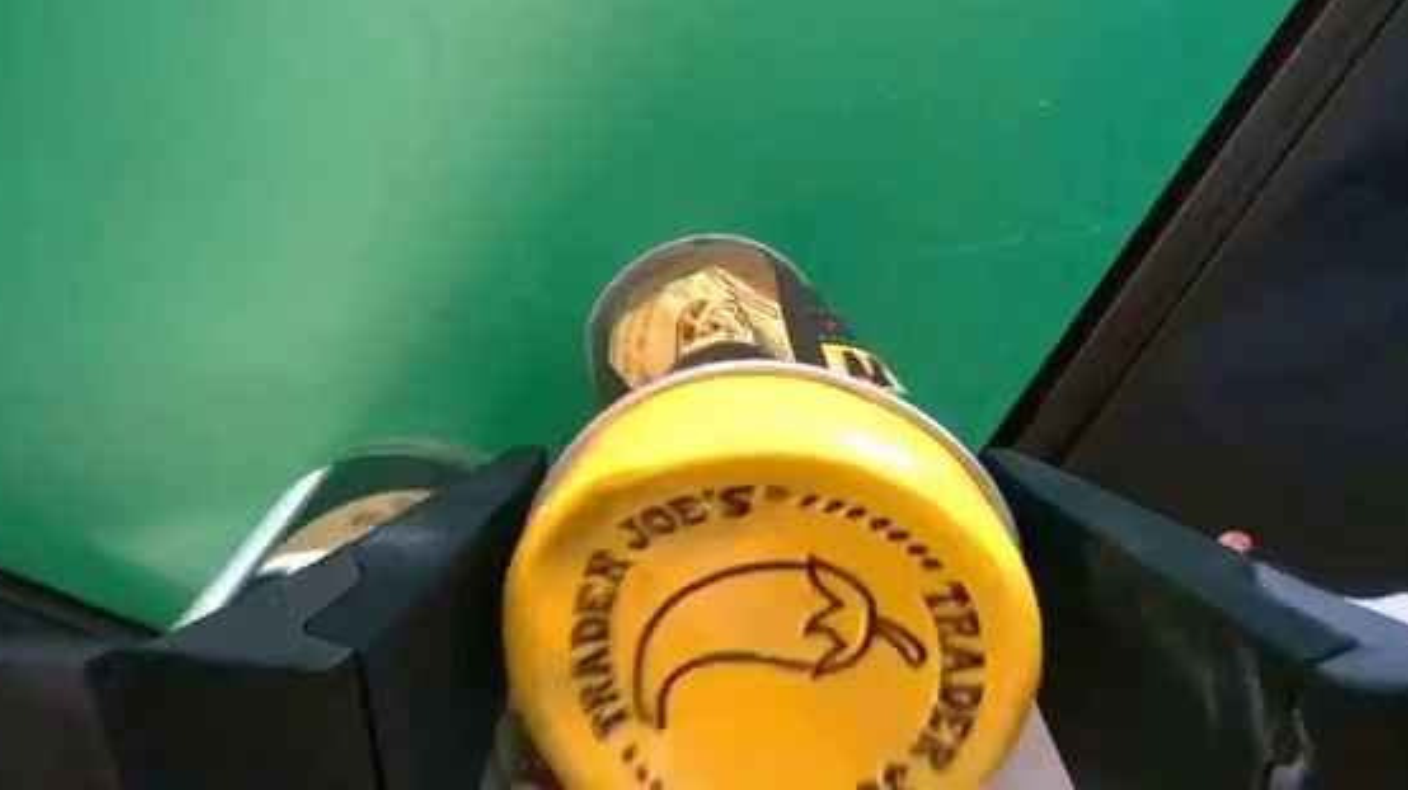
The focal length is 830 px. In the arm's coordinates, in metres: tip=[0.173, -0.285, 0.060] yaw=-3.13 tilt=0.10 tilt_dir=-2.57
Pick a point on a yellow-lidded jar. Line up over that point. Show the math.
Yellow-lidded jar: pixel (768, 486)
Going straight down, the gripper lands at: (736, 484)
Offset right in the image ≈ -0.004 m
Offset up in the image ≈ 0.019 m
Image right, in the arm's axes = (cos(yaw), sin(yaw)) = (cos(-3.13), sin(-3.13)) = (-1.000, -0.012)
Image up, in the arm's axes = (-sin(yaw), cos(yaw)) = (0.012, -1.000)
Move = offset right × image right + offset up × image up = -0.004 × (-1.000, -0.012) + 0.019 × (0.012, -1.000) = (0.004, -0.019) m
Target = tip + move = (0.173, -0.285) + (0.004, -0.019) = (0.177, -0.304) m
Distance to move = √(0.004² + (-0.019)²) = 0.019 m
Lined up already (within 0.02 m)? 0.019 < 0.02, so yes
